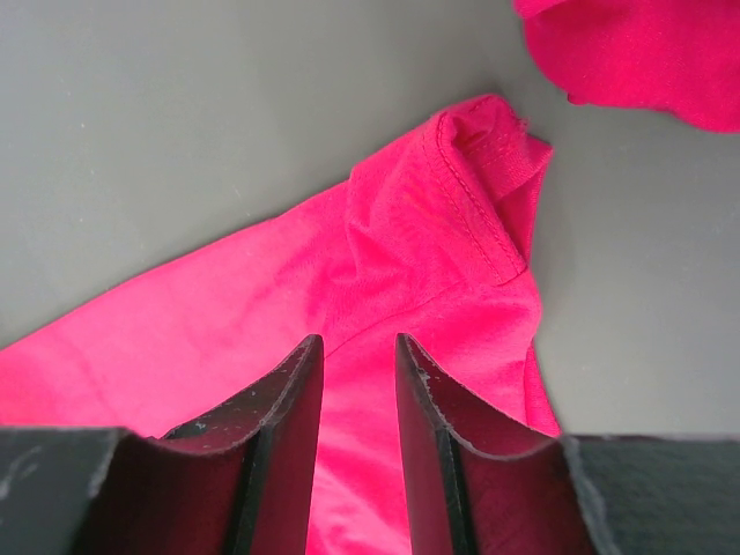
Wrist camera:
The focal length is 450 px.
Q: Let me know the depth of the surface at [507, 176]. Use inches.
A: ~6.5 inches
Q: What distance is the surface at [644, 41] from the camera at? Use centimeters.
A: ~12.8 centimeters
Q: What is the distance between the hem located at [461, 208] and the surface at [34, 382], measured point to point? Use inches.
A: ~16.4 inches
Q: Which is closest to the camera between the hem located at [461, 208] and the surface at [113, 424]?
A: The hem located at [461, 208]
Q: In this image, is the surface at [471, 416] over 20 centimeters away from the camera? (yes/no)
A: No
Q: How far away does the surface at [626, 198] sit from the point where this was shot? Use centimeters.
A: ~16.6 centimeters
